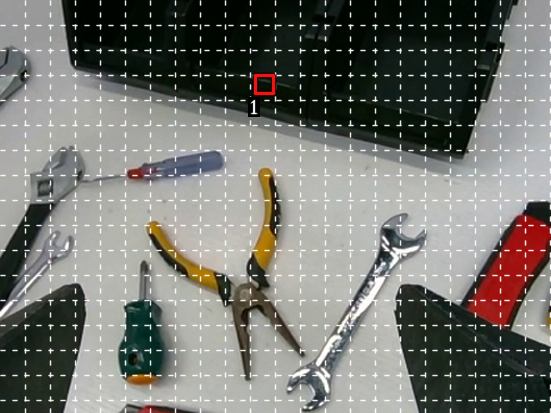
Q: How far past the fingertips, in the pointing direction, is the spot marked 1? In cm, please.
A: 27.3
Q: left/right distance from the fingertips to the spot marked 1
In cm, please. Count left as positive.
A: -2.1
